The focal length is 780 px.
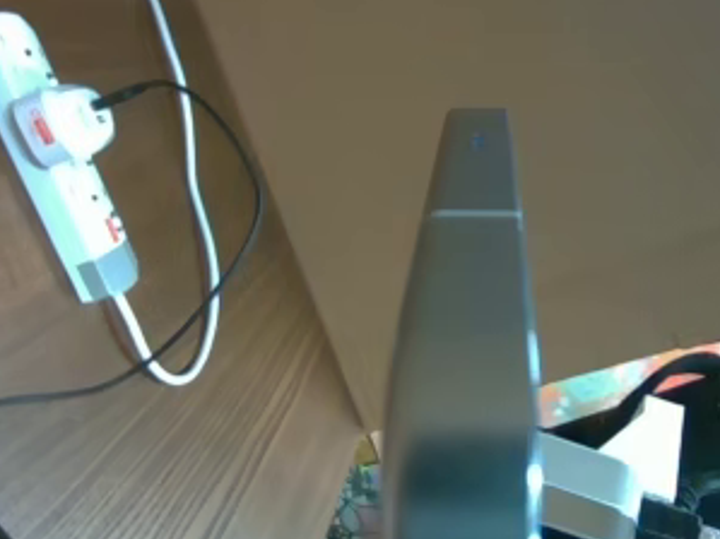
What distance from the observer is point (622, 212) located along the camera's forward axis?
3.005 feet

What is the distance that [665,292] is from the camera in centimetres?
94.7

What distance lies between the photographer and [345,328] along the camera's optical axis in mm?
1054

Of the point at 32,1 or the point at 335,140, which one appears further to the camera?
the point at 335,140

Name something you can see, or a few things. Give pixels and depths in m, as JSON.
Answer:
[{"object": "phone", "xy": [468, 398], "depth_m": 0.059}]

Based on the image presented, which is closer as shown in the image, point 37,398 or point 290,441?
point 37,398

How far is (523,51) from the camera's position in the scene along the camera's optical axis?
2.863ft

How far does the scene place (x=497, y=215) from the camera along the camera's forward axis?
3.31 inches

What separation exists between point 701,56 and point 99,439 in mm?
710

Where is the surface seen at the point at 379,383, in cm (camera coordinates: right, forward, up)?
(2.9, 106.9, -15.6)

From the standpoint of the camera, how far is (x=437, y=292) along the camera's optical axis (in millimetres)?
72

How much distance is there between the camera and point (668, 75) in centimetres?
84.5

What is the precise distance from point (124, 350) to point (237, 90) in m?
0.441

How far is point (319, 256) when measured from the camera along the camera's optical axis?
102.7 cm

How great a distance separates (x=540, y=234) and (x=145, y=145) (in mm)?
467

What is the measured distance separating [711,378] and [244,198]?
70.8 cm

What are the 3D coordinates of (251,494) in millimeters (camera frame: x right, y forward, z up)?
(-100, 754, -214)
